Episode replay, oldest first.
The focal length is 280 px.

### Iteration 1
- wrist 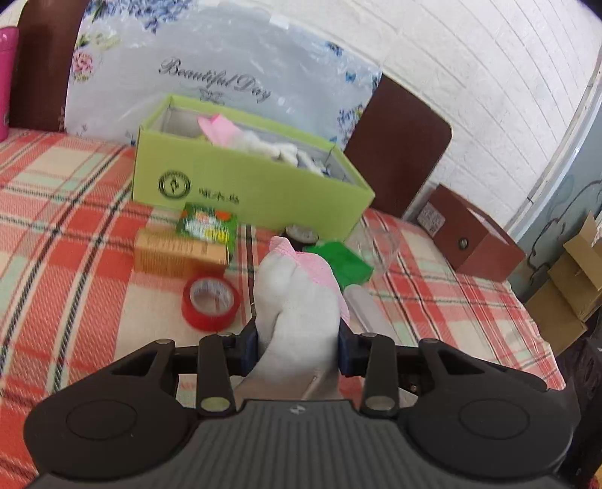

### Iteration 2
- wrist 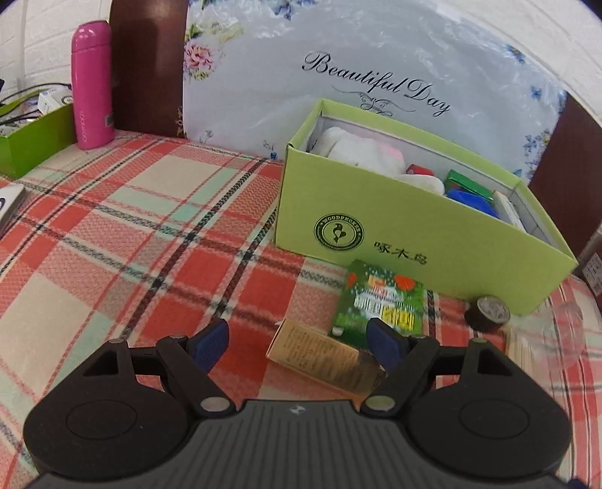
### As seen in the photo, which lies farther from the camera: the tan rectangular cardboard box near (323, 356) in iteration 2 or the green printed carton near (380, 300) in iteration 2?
green printed carton


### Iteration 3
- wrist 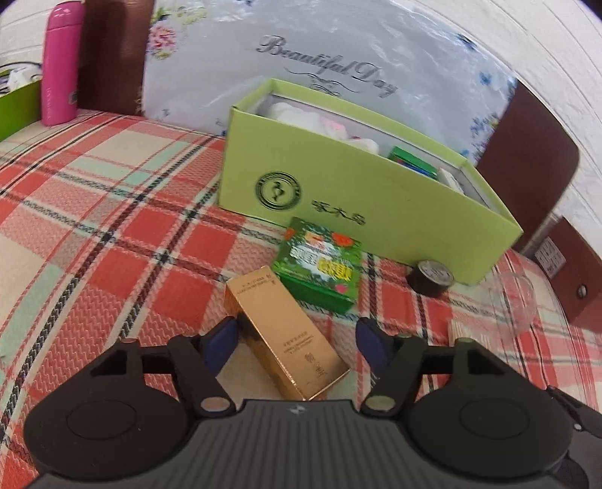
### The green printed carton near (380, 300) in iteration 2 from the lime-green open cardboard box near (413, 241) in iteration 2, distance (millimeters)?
50

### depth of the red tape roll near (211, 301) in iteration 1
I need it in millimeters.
219


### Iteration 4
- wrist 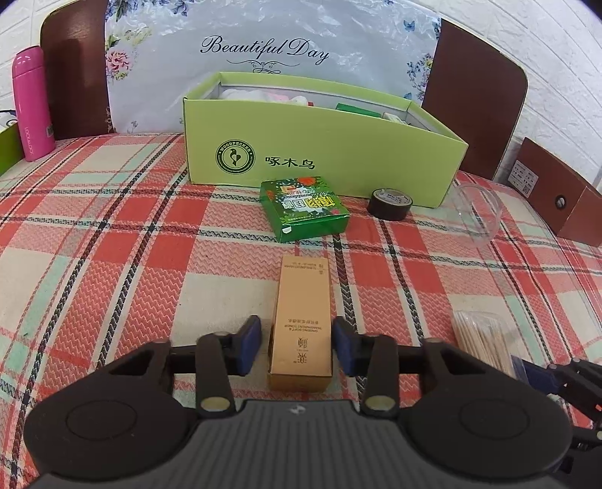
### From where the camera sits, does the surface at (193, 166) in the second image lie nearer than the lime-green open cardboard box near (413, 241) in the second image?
nope


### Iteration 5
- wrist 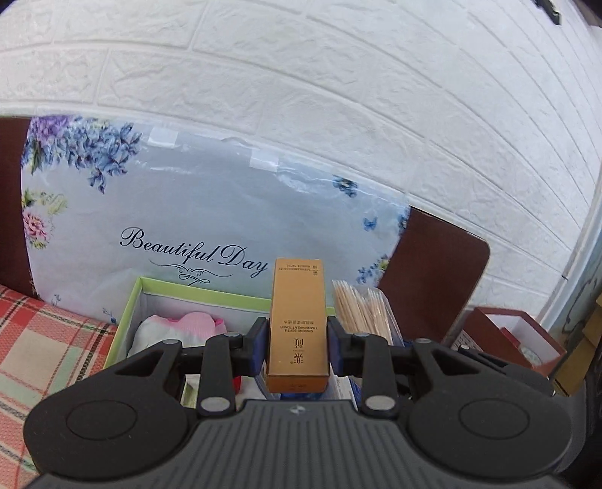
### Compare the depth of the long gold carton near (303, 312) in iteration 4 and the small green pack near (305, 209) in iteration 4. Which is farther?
small green pack


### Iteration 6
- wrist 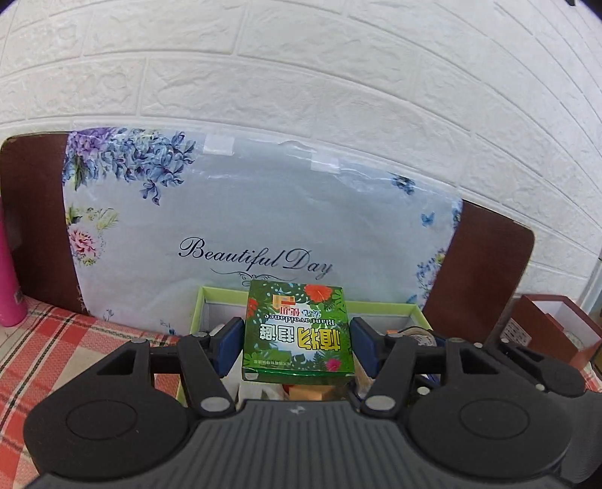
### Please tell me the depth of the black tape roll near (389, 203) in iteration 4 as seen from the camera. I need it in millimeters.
252

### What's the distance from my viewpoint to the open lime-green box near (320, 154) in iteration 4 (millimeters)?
243

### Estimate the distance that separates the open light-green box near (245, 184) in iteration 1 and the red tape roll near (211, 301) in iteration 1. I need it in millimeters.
131

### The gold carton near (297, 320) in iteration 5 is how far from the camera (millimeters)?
141

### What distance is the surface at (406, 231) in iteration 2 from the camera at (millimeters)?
186

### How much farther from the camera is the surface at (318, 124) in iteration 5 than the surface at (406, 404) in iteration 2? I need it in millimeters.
220

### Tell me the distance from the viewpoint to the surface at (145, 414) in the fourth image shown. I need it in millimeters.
50

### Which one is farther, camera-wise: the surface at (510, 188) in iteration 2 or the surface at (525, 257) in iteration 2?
surface at (510, 188) in iteration 2

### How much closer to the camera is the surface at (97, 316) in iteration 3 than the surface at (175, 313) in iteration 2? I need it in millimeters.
37

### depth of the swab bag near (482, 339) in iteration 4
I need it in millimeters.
163

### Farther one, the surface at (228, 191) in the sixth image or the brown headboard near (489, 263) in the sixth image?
brown headboard near (489, 263) in the sixth image

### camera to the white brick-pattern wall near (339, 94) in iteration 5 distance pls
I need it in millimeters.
269

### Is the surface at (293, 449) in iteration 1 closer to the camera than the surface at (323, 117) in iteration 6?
yep

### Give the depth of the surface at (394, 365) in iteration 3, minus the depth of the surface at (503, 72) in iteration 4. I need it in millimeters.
-214

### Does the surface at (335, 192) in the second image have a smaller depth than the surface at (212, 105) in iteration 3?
yep

